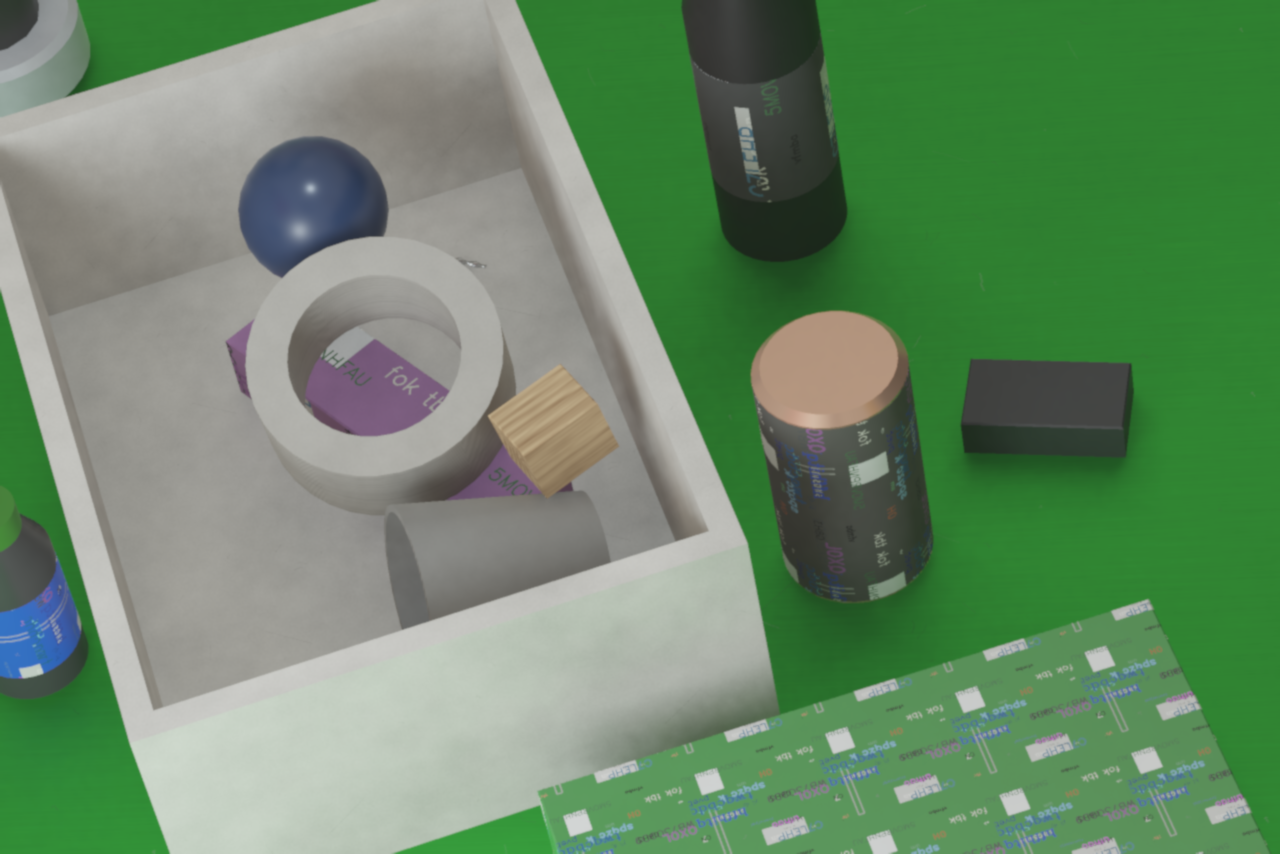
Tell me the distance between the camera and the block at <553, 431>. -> approximately 1.88 m
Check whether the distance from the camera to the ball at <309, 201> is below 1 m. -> no
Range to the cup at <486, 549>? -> approximately 1.87 m
